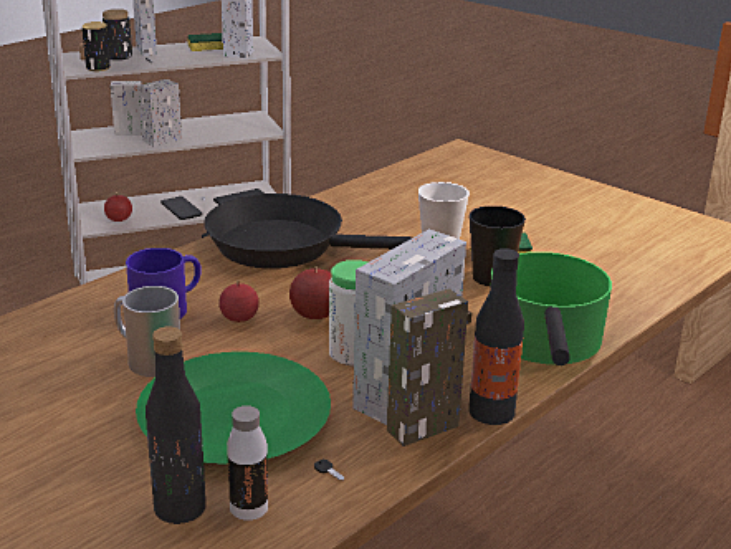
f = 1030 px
[request] Estimate the camera's range to the pan at 283,230.
[reply] 1.84 meters.
[request] Tell me the distance between the camera and the plate at 257,384.
[reply] 1.40 meters.
[request] Would you say the cup at 492,237 is behind the surface at 447,272, depth-wise, from the camera's view?
[reply] Yes.
[request] Range to the bottle at 174,435?
[reply] 1.10 meters.
